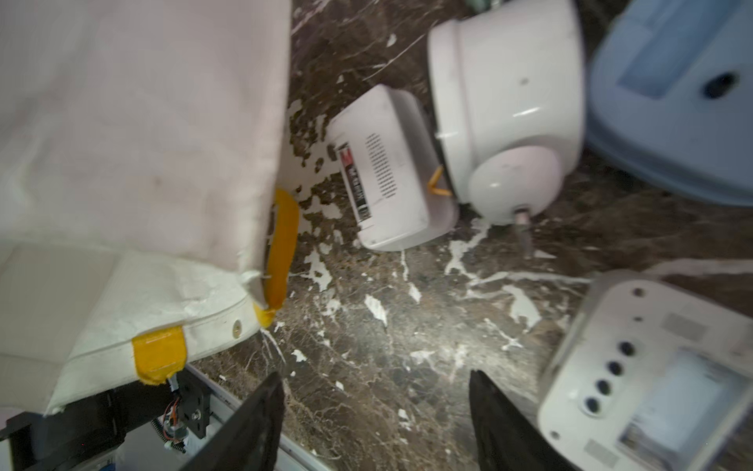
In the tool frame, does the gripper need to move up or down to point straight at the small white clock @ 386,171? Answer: Up.
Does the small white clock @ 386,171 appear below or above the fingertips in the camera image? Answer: Above.
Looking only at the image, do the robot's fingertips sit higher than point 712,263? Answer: No.
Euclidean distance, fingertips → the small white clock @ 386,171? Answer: 4.5 in.
